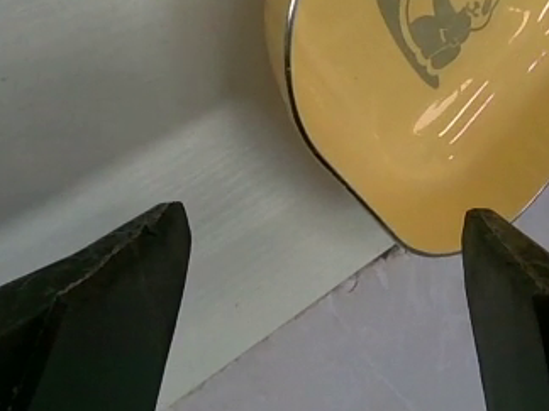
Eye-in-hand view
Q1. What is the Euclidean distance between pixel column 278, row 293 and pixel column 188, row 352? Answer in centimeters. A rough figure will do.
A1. They're about 4 centimeters apart.

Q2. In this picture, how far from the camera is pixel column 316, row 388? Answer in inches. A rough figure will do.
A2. 11 inches from the camera.

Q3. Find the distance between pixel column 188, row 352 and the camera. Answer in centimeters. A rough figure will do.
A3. The camera is 23 centimeters from pixel column 188, row 352.

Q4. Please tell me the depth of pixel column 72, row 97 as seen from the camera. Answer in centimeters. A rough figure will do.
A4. Around 16 centimeters.

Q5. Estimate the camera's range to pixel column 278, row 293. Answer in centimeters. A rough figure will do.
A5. I'd estimate 24 centimeters.

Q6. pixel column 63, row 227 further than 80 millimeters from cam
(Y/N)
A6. Y.

